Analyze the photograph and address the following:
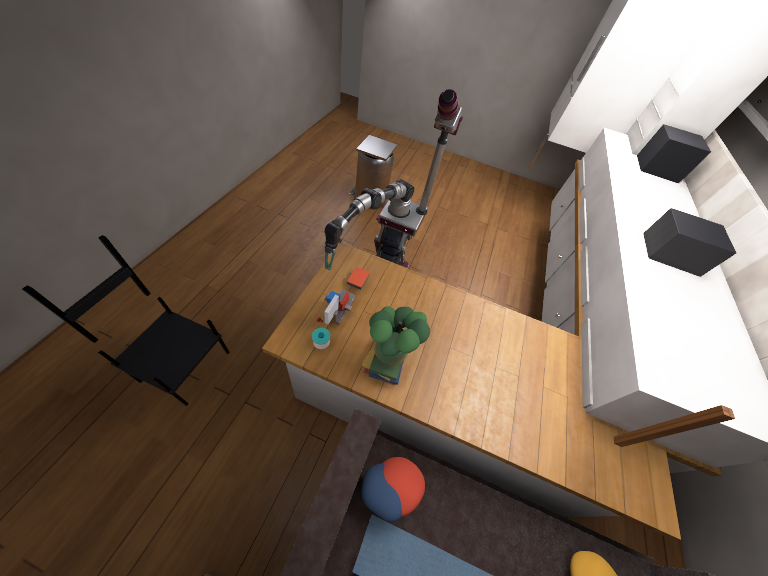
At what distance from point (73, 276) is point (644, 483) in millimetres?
4057

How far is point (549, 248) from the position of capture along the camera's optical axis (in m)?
3.268

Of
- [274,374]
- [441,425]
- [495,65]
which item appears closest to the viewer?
[441,425]

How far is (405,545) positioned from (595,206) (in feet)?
9.162

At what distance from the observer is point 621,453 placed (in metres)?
1.600

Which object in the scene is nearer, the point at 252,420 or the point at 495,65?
the point at 252,420

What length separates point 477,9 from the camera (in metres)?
3.757

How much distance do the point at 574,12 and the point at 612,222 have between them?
2.934 meters

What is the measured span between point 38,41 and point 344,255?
217.6 centimetres

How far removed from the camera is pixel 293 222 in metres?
3.637

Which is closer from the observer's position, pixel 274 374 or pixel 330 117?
pixel 274 374

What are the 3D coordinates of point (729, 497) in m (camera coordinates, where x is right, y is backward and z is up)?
(2.318, -2.082, -1.405)

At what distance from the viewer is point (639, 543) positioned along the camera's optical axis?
2.212 meters

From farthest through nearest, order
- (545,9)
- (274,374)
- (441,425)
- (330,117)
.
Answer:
(330,117)
(545,9)
(274,374)
(441,425)

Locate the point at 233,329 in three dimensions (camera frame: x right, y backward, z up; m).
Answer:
(-1.330, -2.742, -0.367)

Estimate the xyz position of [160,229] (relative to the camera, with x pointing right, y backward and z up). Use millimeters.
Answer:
(-2232, -3100, 584)

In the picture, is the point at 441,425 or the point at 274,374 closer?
the point at 441,425

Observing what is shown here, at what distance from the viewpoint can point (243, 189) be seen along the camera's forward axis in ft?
12.653

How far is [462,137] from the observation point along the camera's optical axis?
4887mm

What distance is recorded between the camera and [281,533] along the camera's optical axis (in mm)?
1971

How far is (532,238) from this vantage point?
408.2 centimetres

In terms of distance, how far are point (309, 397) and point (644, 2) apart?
13.833 ft

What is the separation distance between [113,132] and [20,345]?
176.1 cm
